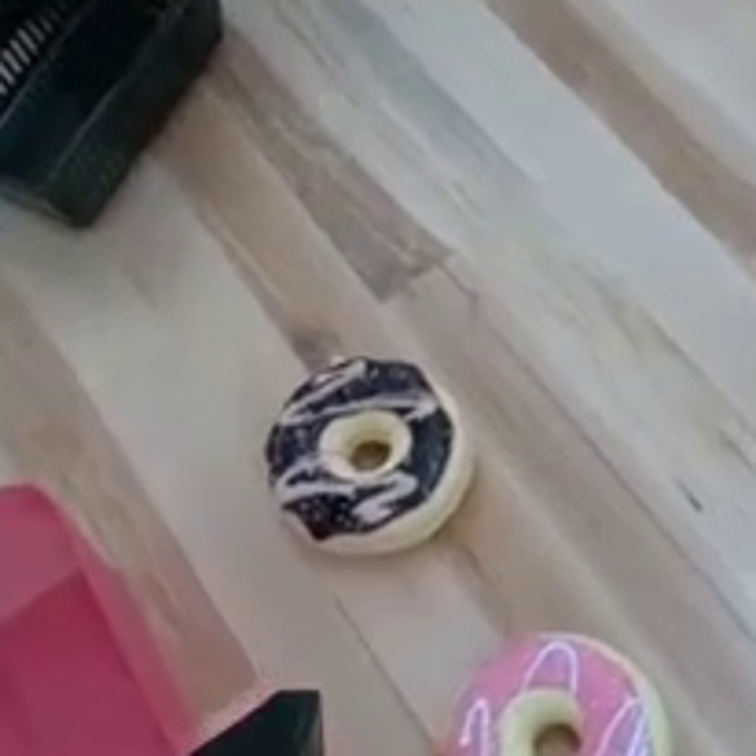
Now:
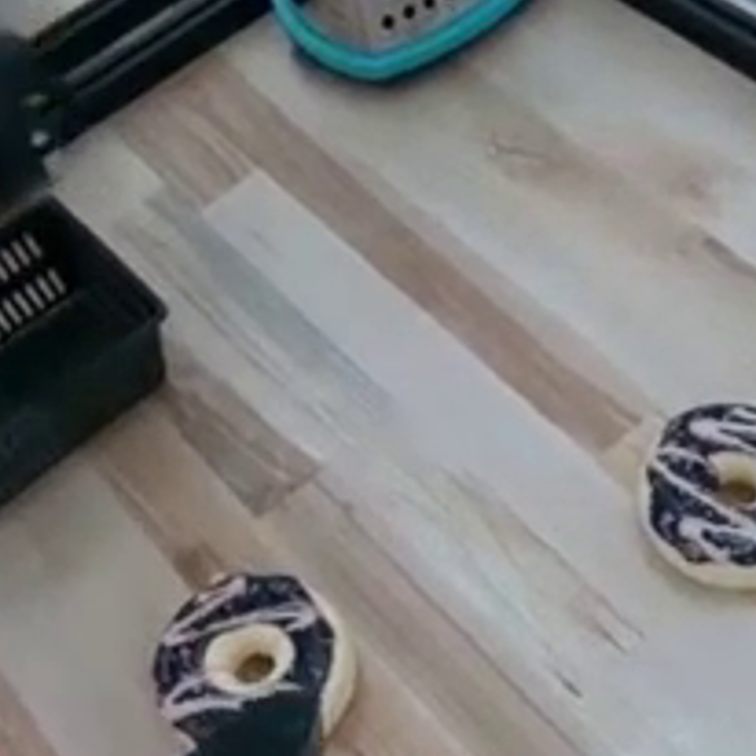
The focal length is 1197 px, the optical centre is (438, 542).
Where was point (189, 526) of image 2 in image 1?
[306, 301]
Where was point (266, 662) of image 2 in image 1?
[381, 449]
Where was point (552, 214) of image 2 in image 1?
out of view
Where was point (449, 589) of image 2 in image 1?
[574, 390]
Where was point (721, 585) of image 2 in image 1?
out of view
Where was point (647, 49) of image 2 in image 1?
out of view
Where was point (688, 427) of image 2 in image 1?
out of view
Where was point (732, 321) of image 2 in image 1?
out of view
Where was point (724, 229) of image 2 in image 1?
out of view
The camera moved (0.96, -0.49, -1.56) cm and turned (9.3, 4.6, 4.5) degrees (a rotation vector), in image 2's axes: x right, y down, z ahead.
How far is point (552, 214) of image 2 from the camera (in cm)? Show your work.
Same point in image 1: out of view, so can't triangulate
Estimated depth ~ 61.9 cm
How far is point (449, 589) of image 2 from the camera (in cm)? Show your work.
Same point in image 1: (574, 390)
Lens distortion: small
Corrected for the turn = (574, 390) rotated by (-9.3, -4.6, -4.5) degrees = (472, 579)
Shift in x = 472 - 449 = 23 px
Pixels from centre = 472 - 438 = 34 px
Depth = (focal length * move right - pixels from centre * move ahead) / shift = (1197 * 0.96 - 34 * (-1.56)) / 23 = (1149.12 - (-53.04)) / 23 = 1202.16 / 23 = 52.3 cm
